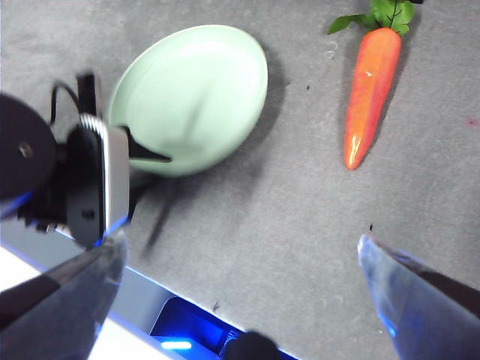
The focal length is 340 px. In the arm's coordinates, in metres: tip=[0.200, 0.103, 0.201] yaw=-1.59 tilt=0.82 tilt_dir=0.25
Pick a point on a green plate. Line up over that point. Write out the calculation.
Green plate: pixel (194, 91)
Where the gripper would land: (301, 292)
Offset right in the image ≈ -0.117 m
Offset up in the image ≈ 0.236 m
Image right, in the arm's axes = (cos(yaw), sin(yaw)) = (cos(-1.59), sin(-1.59)) = (-0.019, -1.000)
Image up, in the arm's axes = (-sin(yaw), cos(yaw)) = (1.000, -0.019)
Move = offset right * image right + offset up * image up = -0.117 * (-0.019, -1.000) + 0.236 * (1.000, -0.019) = (0.238, 0.113) m
Goal = tip + move = (0.200, 0.103) + (0.238, 0.113) = (0.438, 0.216) m
Length of the move = sqrt(0.238^2 + 0.113^2) = 0.263 m
Lined up already (within 0.02 m)? 0.263 >= 0.02, so no
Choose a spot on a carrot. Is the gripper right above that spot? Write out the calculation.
Carrot: pixel (372, 91)
Where the gripper would land: (301, 292)
Offset right in the image ≈ 0.080 m
Offset up in the image ≈ 0.174 m
Image right, in the arm's axes = (cos(yaw), sin(yaw)) = (cos(-1.59), sin(-1.59)) = (-0.019, -1.000)
Image up, in the arm's axes = (-sin(yaw), cos(yaw)) = (1.000, -0.019)
Move = offset right * image right + offset up * image up = 0.080 * (-0.019, -1.000) + 0.174 * (1.000, -0.019) = (0.172, -0.083) m
Goal = tip + move = (0.200, 0.103) + (0.172, -0.083) = (0.372, 0.020) m
Length of the move = sqrt(0.172^2 + (-0.083)^2) = 0.191 m
Lined up (within 0.02 m)? 0.191 >= 0.02, so no
